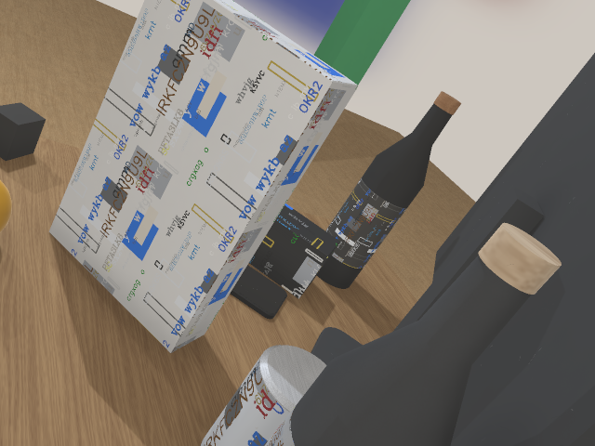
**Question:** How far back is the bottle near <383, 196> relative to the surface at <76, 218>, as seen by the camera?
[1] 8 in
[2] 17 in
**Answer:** 1

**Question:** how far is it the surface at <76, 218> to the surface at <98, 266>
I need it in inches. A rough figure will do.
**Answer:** 2 in.

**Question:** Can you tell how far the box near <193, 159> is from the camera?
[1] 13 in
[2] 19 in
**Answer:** 2

